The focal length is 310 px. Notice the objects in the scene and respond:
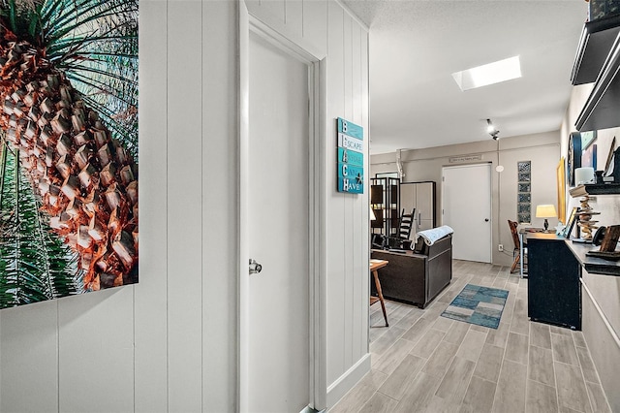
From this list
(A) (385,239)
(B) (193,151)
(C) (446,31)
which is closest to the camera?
(B) (193,151)

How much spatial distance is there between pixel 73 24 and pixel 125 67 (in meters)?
0.15

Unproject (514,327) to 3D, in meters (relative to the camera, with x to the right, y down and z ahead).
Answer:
(2.05, 1.21, 3.06)

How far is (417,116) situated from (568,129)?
1.93 m

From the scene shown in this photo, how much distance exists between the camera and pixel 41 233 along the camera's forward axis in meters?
0.75

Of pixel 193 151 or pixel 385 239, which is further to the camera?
pixel 385 239

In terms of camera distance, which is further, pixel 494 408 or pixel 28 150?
pixel 494 408

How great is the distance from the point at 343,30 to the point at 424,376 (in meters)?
2.47

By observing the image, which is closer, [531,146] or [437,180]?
[531,146]

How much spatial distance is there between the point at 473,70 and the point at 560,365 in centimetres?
291

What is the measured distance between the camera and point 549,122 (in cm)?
502

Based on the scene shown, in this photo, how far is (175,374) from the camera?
1071 millimetres

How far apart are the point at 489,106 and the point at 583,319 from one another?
276 cm

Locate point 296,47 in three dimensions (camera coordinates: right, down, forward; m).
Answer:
(-0.07, -0.85, 1.64)

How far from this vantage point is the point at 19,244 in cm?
72

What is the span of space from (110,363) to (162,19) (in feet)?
3.62

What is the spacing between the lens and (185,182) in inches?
43.0

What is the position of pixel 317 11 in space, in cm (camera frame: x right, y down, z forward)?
(4, -113, 177)

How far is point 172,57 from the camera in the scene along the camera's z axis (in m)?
1.06

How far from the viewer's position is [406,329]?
304 centimetres

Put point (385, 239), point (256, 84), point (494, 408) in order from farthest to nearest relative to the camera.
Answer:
point (385, 239), point (494, 408), point (256, 84)

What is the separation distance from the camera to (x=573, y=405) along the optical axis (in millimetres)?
1886

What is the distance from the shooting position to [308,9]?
5.58 ft
